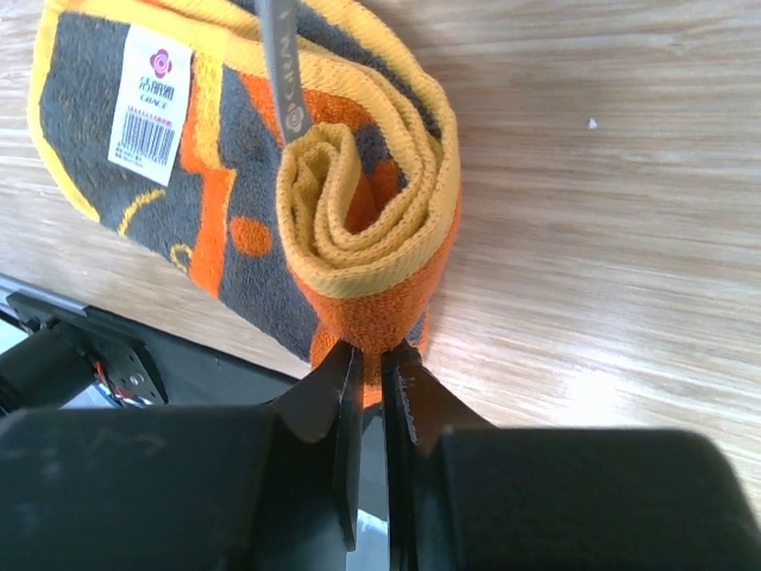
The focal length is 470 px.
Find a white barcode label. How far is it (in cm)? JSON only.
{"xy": [155, 88], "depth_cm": 16.4}
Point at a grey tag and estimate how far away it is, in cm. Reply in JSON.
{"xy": [276, 24], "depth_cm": 11.9}
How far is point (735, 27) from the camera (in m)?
0.095
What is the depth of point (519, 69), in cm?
11.9
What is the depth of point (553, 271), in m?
0.147
